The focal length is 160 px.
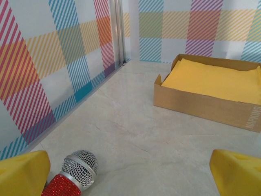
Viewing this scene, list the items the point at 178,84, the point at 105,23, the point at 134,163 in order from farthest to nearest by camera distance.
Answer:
the point at 105,23
the point at 178,84
the point at 134,163

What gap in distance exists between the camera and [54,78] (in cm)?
39.1

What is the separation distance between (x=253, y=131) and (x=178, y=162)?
0.160 meters

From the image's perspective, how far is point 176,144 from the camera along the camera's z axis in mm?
276

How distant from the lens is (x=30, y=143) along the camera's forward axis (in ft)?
1.184

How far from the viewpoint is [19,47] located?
300mm

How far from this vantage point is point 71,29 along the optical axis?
0.417 m

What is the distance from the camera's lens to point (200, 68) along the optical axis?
445mm

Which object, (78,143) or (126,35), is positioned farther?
(126,35)

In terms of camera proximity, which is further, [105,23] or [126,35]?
[126,35]

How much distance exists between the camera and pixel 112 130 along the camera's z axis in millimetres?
313

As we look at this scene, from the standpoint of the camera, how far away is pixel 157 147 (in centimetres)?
27.3

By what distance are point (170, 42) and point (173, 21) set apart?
70 mm

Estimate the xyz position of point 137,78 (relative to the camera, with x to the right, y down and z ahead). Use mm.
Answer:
(30, -63, 497)

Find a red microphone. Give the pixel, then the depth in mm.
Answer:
(71, 175), 191 mm

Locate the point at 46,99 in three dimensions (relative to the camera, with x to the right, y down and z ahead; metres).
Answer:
(-0.195, 0.003, 0.382)

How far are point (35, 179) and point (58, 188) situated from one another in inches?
4.82

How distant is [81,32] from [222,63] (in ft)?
1.329
